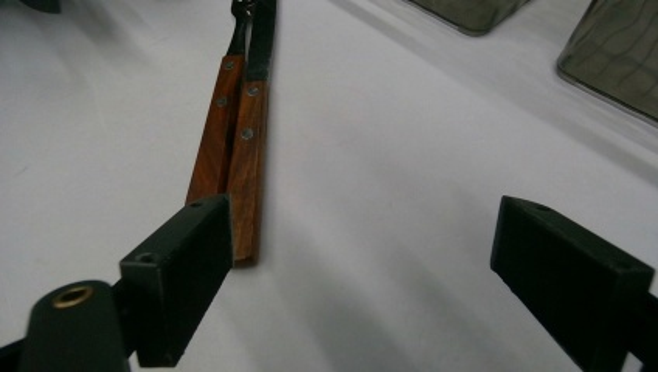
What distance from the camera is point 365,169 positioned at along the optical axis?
150mm

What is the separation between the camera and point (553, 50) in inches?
7.00

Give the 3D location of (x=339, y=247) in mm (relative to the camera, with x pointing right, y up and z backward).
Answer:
(4, -24, -133)

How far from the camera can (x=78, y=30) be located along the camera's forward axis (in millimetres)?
234

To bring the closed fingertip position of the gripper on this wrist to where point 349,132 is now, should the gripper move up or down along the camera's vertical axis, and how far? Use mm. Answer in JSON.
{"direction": "up", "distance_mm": 32}

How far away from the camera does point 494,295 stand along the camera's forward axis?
118 millimetres

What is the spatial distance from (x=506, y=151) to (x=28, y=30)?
1.053ft

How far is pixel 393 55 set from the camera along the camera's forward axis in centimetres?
18.6

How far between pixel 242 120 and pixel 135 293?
113mm

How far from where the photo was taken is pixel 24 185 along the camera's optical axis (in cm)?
16.7

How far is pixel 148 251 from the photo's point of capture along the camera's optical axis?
0.063 metres

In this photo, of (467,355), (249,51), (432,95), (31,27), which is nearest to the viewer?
(467,355)

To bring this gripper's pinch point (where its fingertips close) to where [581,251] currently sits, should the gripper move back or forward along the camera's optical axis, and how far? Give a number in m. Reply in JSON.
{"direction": "back", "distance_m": 0.045}

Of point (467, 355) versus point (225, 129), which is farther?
point (225, 129)

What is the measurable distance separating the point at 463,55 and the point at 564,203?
94mm

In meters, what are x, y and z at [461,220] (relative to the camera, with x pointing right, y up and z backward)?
(0.053, -0.014, -0.134)

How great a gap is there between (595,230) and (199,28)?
0.239 metres

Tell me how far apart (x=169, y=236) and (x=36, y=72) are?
0.746 feet

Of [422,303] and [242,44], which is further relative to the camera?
[242,44]

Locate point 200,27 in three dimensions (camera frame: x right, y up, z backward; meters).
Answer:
(-0.083, 0.104, -0.219)

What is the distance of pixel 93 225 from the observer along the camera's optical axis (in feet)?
0.494

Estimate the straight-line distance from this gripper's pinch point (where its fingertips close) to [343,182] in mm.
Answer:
37

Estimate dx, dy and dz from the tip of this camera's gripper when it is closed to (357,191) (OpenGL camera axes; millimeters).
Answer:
(4, 4, -33)

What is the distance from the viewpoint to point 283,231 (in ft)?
0.457

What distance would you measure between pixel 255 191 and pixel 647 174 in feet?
0.533

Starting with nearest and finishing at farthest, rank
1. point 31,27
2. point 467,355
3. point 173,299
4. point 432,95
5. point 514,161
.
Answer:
point 173,299 → point 467,355 → point 514,161 → point 432,95 → point 31,27

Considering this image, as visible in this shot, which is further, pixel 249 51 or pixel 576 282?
pixel 249 51
